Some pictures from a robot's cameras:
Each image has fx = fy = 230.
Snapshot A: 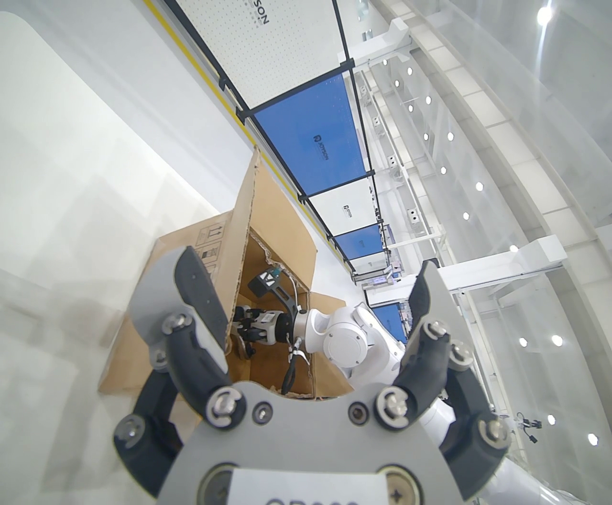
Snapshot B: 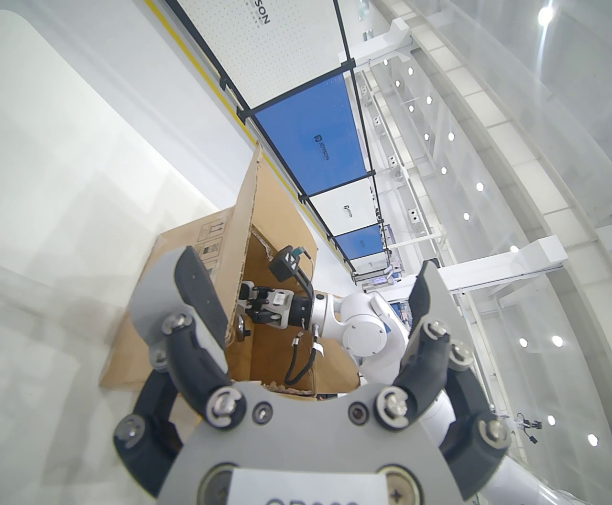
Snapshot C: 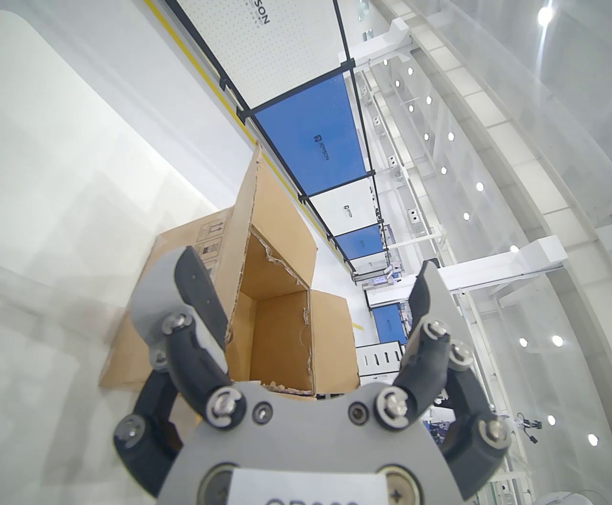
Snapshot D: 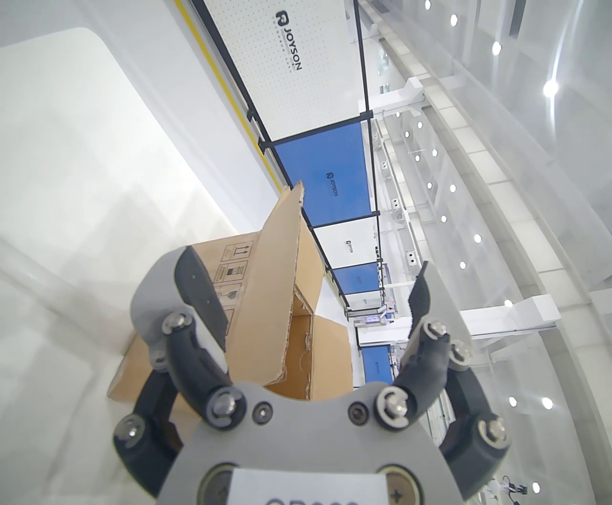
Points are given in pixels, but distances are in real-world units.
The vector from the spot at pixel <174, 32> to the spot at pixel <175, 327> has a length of 6.7 ft.
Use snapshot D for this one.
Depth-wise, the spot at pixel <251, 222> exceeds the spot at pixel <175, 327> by 6.2 ft.
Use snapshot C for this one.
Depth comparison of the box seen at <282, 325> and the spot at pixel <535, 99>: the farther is the spot at pixel <535, 99>.
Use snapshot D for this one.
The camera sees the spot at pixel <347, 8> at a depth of 5.4 ft.
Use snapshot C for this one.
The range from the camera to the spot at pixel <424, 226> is 21.8 ft.
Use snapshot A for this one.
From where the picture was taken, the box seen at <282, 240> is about 1.5 ft away.
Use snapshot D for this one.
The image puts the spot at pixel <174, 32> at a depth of 4.4 ft.
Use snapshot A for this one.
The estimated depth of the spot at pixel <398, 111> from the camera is 23.0 ft.
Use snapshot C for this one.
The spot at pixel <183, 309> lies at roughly 0.3 ft from the camera.
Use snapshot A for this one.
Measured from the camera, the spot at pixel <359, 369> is 1.3 ft away.
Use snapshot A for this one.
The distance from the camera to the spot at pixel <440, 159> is 21.3 ft.
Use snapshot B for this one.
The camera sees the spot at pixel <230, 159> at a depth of 6.1 ft.
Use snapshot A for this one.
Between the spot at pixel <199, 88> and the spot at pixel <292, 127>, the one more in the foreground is the spot at pixel <199, 88>.
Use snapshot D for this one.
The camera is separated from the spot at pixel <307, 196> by 10.0 ft.
